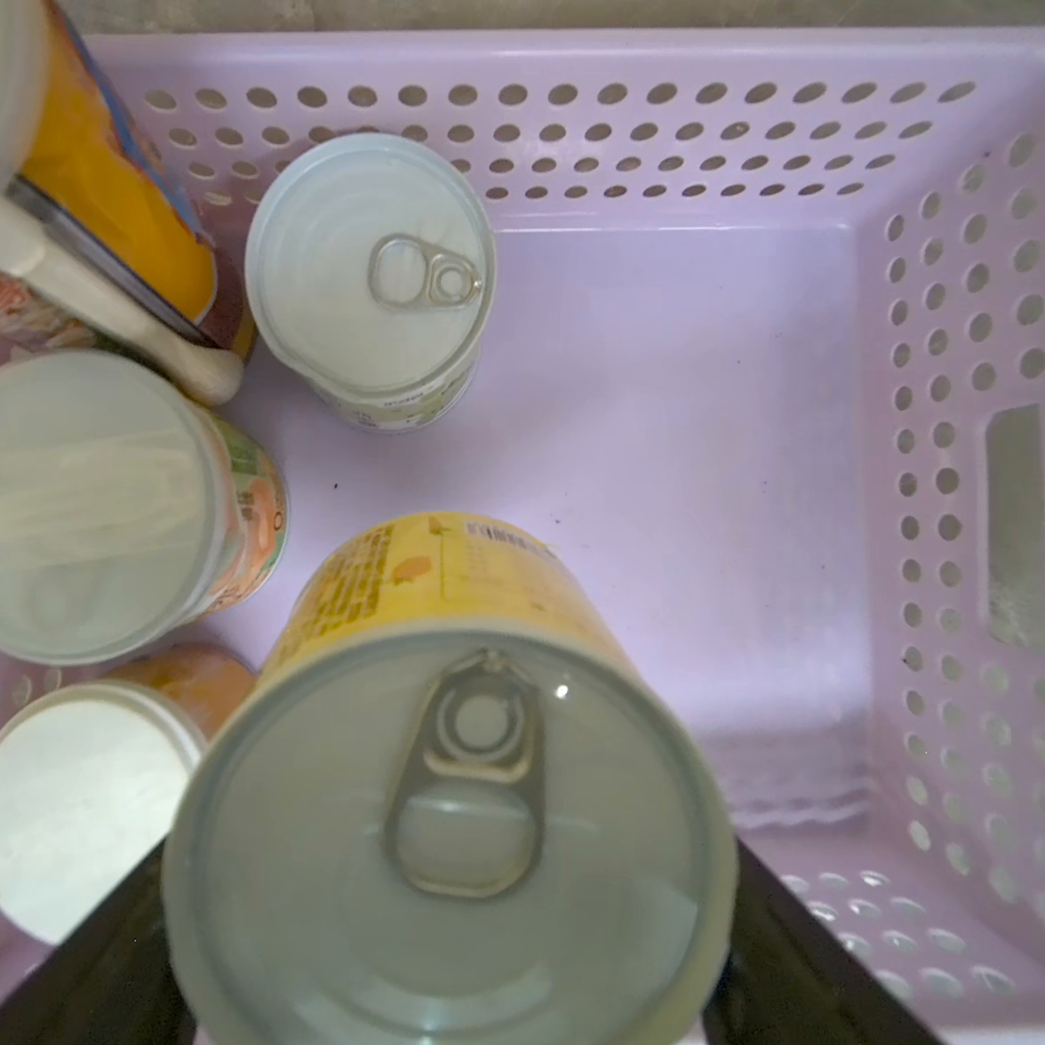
Could you tell me the width of the white-topped can at (372, 238)?
7.8cm
Which of these two is further from the camera: the white-topped can at (372, 238), the shallow lilac perforated plastic basket?
the shallow lilac perforated plastic basket
